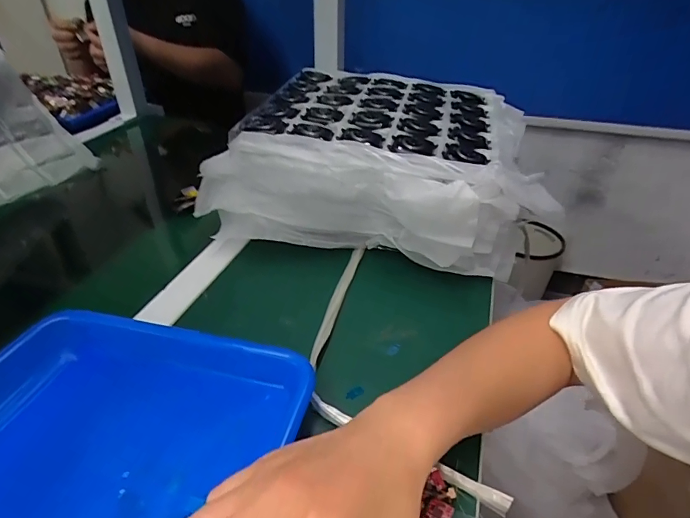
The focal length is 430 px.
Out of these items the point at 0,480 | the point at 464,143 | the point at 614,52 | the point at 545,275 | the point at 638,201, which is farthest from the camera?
the point at 545,275

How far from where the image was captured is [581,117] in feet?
2.89

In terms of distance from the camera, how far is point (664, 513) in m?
0.62

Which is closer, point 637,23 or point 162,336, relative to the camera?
point 162,336

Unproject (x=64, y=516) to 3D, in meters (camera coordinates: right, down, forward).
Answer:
(-0.176, 0.162, 0.273)

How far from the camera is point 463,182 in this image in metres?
0.40

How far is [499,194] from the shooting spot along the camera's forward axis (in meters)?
0.42

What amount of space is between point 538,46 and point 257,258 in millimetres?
418

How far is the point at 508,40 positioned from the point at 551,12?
6.6cm

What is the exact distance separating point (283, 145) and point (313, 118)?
0.07 meters

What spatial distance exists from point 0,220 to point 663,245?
4.694 feet

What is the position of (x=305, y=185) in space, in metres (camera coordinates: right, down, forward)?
(-0.041, -0.076, 0.450)

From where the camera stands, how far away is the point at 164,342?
1.164 feet

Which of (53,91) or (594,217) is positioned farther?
(594,217)

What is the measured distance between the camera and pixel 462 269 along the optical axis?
46.8 centimetres

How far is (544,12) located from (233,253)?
1.312 ft

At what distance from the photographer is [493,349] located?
332mm

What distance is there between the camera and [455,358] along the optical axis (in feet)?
1.06

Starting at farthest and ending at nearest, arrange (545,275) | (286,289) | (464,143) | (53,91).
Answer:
1. (545,275)
2. (53,91)
3. (286,289)
4. (464,143)

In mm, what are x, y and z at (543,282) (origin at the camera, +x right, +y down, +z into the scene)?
(585, 68, 1283)

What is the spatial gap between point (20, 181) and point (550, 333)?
0.73 meters

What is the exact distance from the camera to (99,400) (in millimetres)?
331

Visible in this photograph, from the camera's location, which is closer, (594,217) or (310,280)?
(310,280)
